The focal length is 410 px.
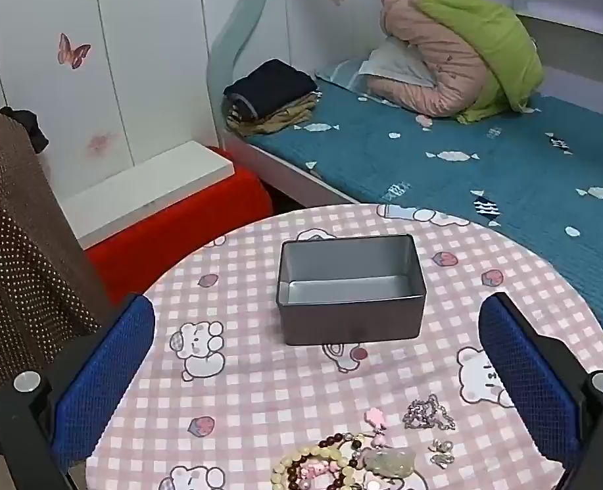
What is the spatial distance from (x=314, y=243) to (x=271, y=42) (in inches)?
55.18

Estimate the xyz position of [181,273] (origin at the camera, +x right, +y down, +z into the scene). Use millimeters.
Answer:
(-160, 40, 523)

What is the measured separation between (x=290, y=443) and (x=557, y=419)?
0.312 metres

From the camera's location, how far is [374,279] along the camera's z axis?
48.1 cm

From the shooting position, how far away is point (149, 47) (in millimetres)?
1252

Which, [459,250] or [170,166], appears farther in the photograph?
[170,166]

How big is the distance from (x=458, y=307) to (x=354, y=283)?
0.125 metres

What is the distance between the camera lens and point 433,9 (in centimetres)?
126.3

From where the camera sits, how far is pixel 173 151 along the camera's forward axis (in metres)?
1.487

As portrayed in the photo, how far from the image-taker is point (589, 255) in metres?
0.800

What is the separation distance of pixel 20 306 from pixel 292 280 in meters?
0.521

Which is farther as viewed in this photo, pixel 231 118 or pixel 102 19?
pixel 231 118

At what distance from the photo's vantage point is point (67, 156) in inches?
49.17

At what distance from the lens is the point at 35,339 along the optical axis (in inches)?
25.13

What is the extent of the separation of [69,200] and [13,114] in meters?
0.457

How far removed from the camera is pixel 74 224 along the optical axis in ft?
3.837

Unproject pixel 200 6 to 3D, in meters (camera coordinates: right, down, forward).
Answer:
(-0.392, -0.872, 1.285)

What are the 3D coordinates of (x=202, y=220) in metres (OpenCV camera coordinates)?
(-0.330, -0.076, 1.326)

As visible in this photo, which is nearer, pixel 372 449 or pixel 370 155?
pixel 372 449

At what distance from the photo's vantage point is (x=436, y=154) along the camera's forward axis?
1224mm

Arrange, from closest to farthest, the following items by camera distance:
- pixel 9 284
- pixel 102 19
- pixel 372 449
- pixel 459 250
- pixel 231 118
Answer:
pixel 372 449
pixel 459 250
pixel 9 284
pixel 102 19
pixel 231 118

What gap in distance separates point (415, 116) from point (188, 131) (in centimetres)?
90.3

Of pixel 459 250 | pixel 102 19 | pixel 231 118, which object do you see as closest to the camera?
pixel 459 250
